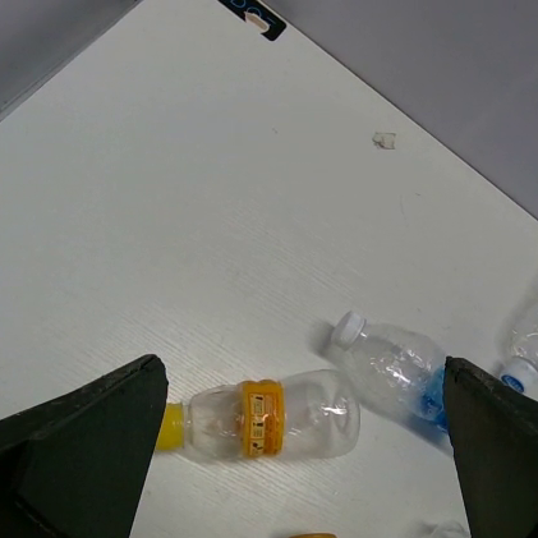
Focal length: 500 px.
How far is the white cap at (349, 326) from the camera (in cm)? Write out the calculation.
Real span ≈ 3.0 cm
Edges: (337, 344), (359, 315)
Span in pixels = √((359 − 337)² + (344 − 315)²) = 36 px
Distance = focal length × real span ÷ span in pixels = 500 × 3.0 ÷ 36 = 41.7 cm
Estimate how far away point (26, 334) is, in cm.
35.5
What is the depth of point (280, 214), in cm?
46.2
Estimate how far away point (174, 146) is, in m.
0.44
